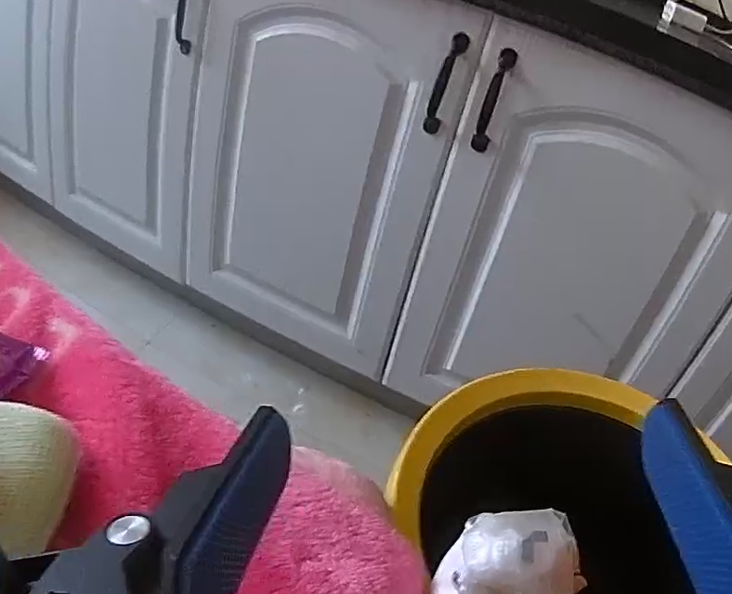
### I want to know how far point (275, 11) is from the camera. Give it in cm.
67.2cm.

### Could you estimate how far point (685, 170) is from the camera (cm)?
55.1cm.

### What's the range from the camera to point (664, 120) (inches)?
21.0in.

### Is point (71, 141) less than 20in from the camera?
No.

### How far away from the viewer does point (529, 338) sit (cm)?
76.0cm.

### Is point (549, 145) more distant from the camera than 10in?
Yes.

